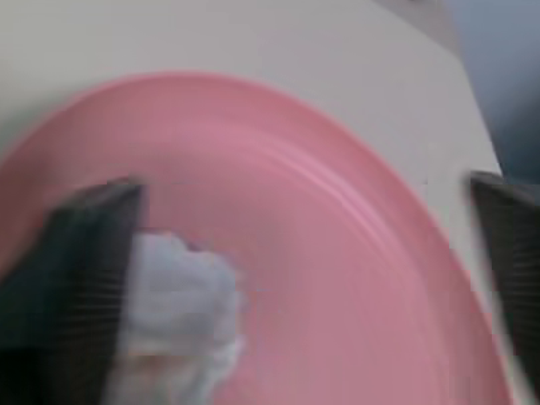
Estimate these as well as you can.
Prompt: How far does the camera sit from pixel (332, 284)?
Response: 22.6 centimetres

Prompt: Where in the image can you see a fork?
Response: no fork visible

Prompt: Which is the far one, pixel (203, 333) or the salmon pink plate at pixel (362, 245)?
Response: the salmon pink plate at pixel (362, 245)

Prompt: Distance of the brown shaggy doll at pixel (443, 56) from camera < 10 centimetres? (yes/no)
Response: not found

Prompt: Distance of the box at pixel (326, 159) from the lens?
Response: no box in this image

